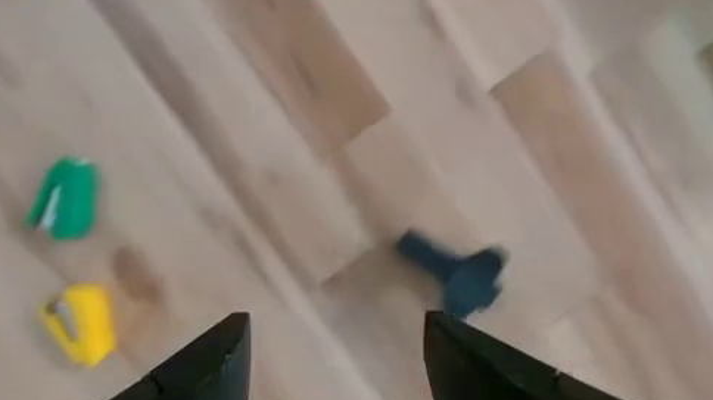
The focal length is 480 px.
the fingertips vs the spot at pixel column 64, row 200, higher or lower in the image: Lower
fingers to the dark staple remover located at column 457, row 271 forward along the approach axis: 4 inches
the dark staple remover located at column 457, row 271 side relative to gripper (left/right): Right
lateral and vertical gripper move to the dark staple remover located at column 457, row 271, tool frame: 2 inches right and 1 inch down
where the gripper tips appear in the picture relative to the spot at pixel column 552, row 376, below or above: Above
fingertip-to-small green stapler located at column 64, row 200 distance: 7 inches
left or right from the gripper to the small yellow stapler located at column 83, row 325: Left
